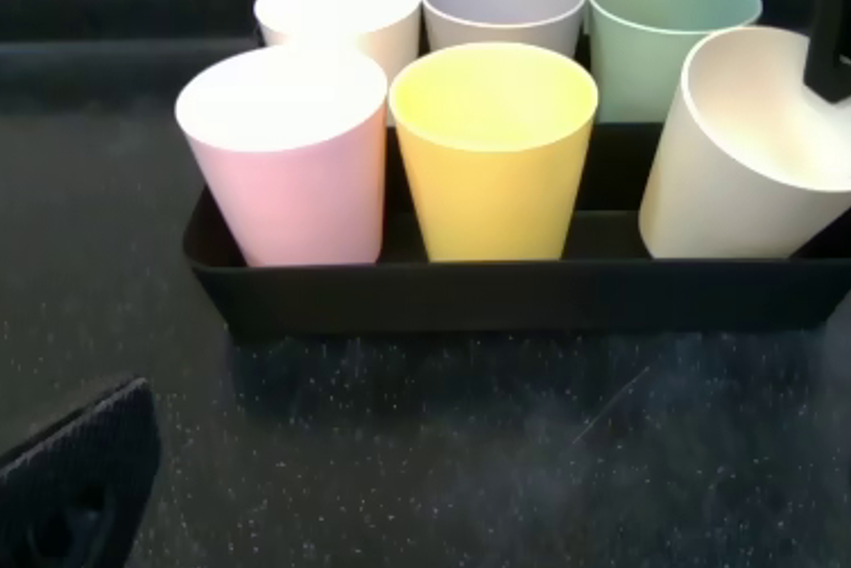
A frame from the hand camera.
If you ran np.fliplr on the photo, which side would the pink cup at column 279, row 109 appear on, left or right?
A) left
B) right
B

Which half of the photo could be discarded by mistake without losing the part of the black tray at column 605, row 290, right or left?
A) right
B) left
B

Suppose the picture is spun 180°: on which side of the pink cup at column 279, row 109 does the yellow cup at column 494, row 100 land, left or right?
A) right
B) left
B

